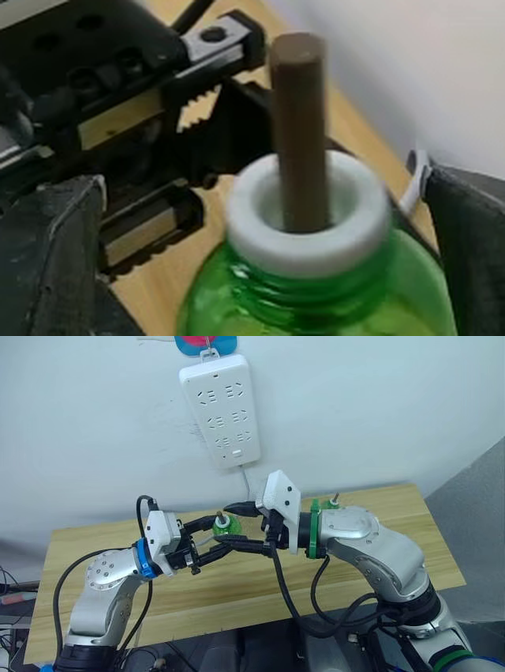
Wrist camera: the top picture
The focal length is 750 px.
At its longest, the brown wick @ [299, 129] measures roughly 2.7cm.
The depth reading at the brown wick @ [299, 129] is 9.7cm.
